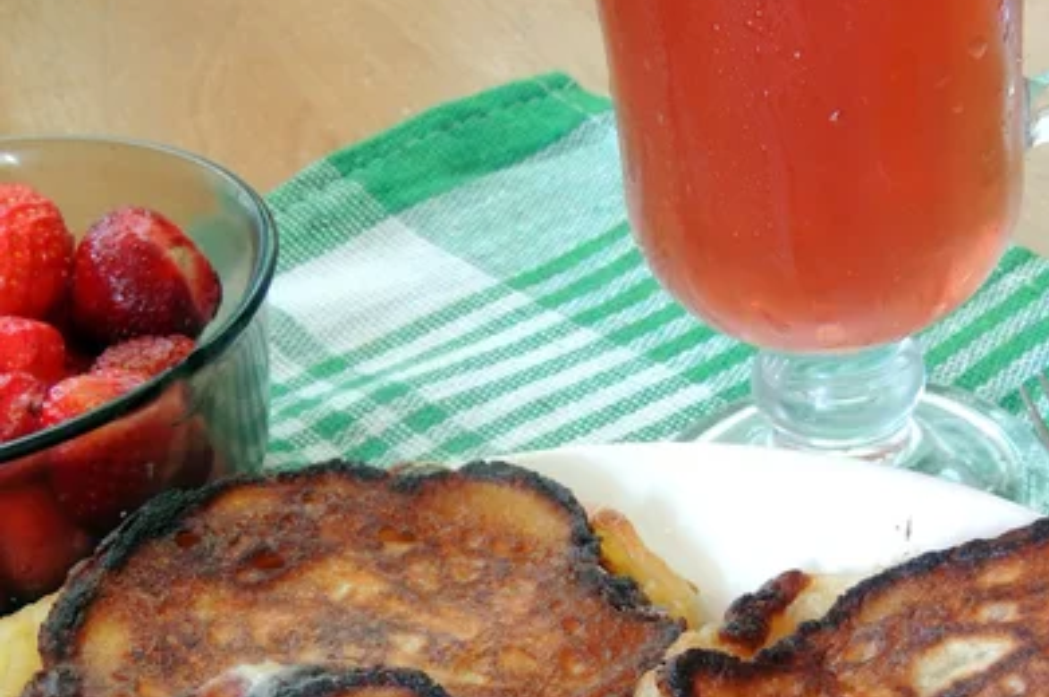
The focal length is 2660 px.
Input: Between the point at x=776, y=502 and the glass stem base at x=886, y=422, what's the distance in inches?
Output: 2.6
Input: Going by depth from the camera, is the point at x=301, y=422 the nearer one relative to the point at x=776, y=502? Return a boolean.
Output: False
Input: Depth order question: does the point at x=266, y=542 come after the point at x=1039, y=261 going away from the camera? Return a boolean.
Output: False
